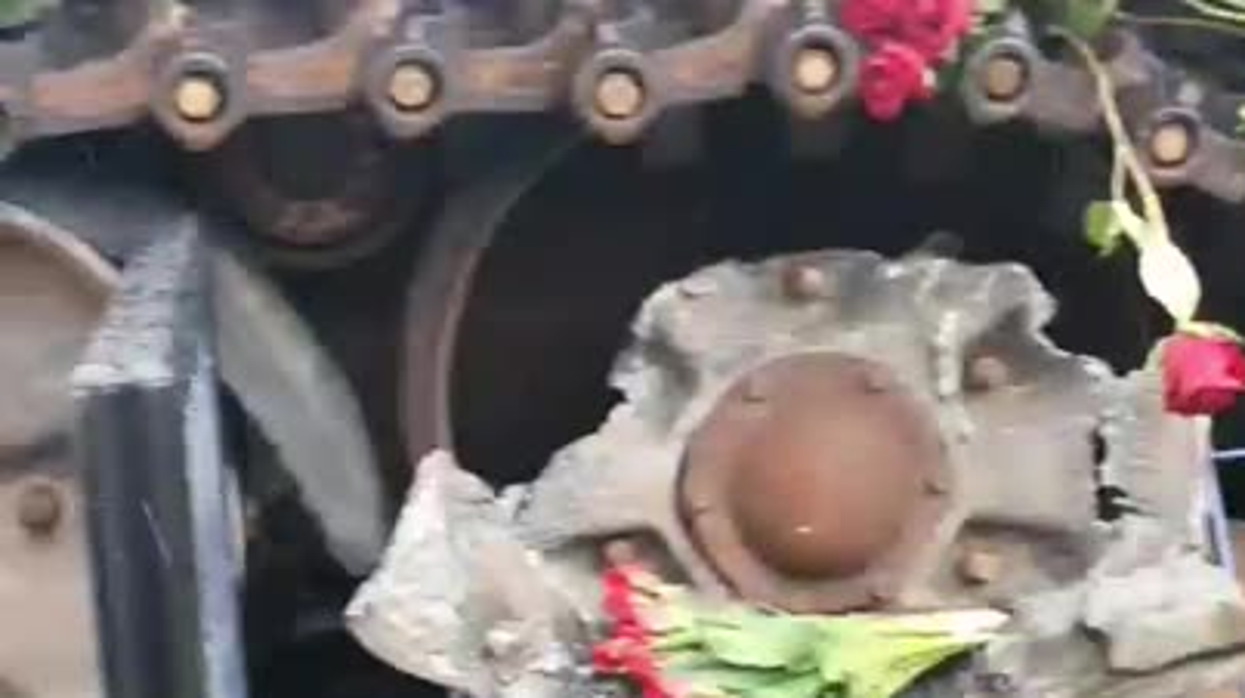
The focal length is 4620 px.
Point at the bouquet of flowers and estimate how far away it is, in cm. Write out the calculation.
Pixel: (767, 659)
Opposite edges: (594, 653), (999, 637)
Size in pixels = √((999 − 594)² + (653 − 637)²) = 405 px
Physical size ≈ 26.9 cm
Distance from the camera = focal length × physical size / size in pixels = 4620 × 26.9 / 405 = 306.9 cm
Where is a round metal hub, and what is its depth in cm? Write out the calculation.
Pixel: (814, 483)
Opposite edges: (705, 557), (922, 412)
Size in pixels = √((922 − 705)² + (557 − 412)²) = 261 px
Physical size ≈ 17.7 cm
Distance from the camera = focal length × physical size / size in pixels = 4620 × 17.7 / 261 = 313.3 cm
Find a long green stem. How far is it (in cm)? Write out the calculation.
Pixel: (1119, 140)
Opposite edges: (1070, 32), (1163, 236)
Size in pixels = √((1163 − 1070)² + (236 − 32)²) = 224 px
Physical size ≈ 14.8 cm
Distance from the camera = focal length × physical size / size in pixels = 4620 × 14.8 / 224 = 305.2 cm
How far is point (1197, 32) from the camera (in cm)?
324.9
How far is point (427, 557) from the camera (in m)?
3.052
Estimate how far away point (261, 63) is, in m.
2.987
